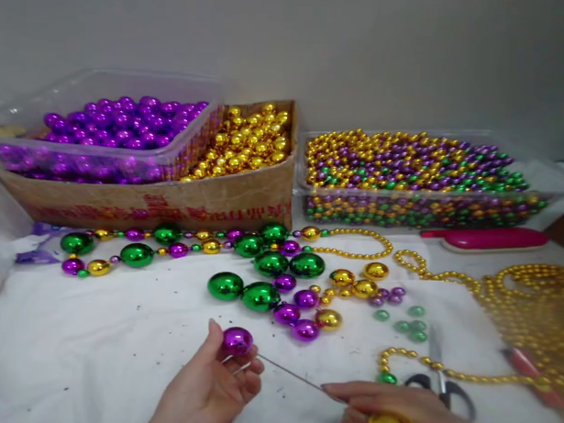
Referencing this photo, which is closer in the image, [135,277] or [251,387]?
[251,387]

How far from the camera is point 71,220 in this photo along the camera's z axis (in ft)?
1.77

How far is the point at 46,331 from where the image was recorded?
34.8 cm

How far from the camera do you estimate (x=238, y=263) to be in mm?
508

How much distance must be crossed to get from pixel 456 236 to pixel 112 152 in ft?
2.00

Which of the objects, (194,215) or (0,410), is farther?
(194,215)

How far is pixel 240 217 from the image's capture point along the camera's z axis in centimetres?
53.7

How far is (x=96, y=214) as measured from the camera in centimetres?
51.5

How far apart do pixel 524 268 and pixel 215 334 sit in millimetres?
530

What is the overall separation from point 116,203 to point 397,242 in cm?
52.0

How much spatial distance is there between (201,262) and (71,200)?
27.5 centimetres

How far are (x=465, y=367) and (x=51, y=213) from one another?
74.5 centimetres

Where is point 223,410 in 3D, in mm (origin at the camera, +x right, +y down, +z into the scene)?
(-47, 224, 213)

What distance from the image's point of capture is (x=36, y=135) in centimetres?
65.6

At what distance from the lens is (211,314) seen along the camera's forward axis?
40.6cm

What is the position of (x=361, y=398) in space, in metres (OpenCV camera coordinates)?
(0.042, 0.130, 0.145)

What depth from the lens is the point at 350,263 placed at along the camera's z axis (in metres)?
0.53

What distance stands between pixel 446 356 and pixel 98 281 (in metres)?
0.53

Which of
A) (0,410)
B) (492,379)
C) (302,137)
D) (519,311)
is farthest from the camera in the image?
(302,137)

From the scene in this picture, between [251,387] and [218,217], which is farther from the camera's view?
[218,217]

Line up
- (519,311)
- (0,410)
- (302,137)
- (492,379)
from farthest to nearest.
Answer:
(302,137) → (519,311) → (492,379) → (0,410)

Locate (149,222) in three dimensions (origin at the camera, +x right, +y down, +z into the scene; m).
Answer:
(-0.259, 0.027, 0.547)

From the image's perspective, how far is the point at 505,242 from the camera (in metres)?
0.59
